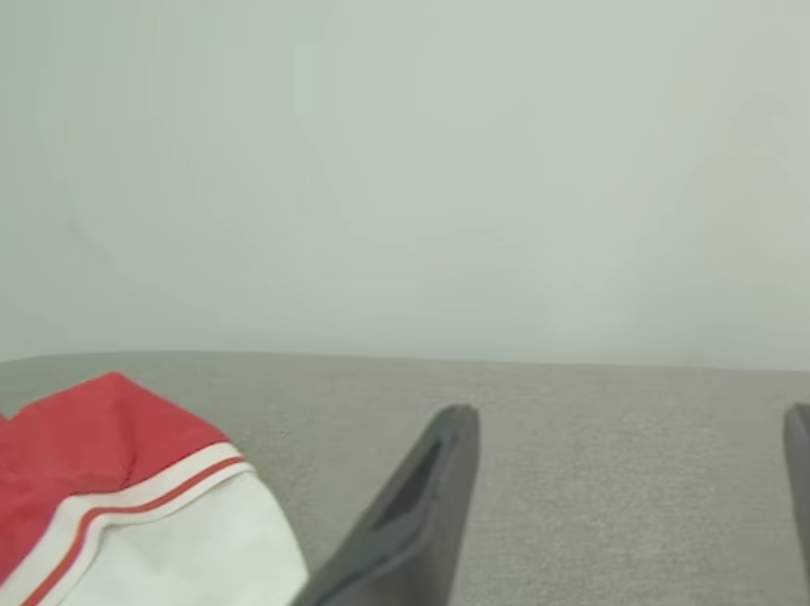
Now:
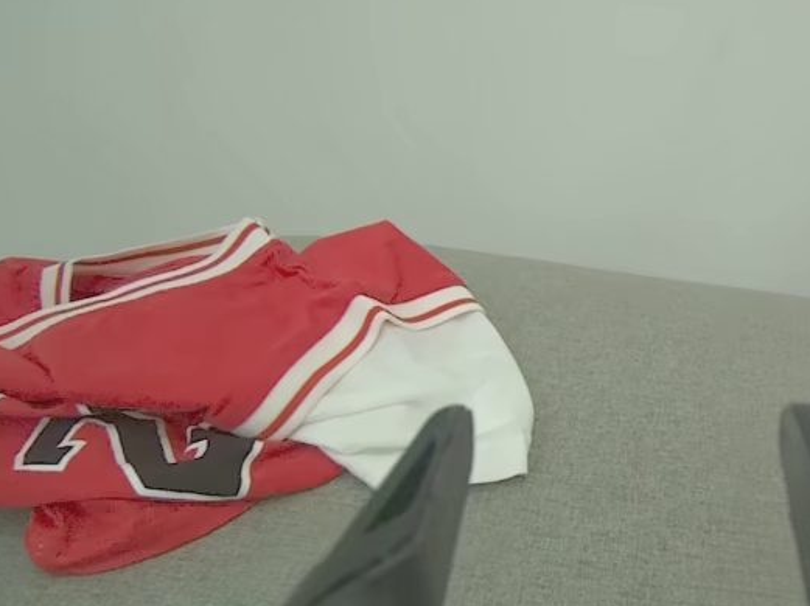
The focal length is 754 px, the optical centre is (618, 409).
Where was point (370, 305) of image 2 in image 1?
[86, 506]
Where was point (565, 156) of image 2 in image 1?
[365, 231]
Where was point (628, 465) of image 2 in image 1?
out of view
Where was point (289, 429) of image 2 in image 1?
out of view
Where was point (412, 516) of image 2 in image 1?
on the gripper
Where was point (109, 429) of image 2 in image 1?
out of view
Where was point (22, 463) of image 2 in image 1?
out of view
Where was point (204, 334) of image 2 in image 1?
out of view
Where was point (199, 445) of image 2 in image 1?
out of view
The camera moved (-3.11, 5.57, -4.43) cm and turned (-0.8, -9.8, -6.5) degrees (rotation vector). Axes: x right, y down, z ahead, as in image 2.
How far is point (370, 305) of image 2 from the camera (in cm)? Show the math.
In image 1: (86, 506)
Lens distortion: too large to triangulate
Estimated depth ≈ 32.0 cm
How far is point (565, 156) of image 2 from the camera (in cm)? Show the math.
In image 1: (365, 231)
Lens distortion: small
With the camera's turn undone = (365, 231) rotated by (0.8, 9.8, 6.5) degrees = (522, 208)
Shift in y = 208 − 156 = 52 px
Pixels from centre = 208 − 409 = -201 px
Depth = (focal length × move down − pixels from centre × move ahead) ÷ shift = (754 × 5.57 − (-201) × (-4.43)) ÷ 52 = (4199.78 − 890.43) ÷ 52 = 3309.35 ÷ 52 = 63.6 cm
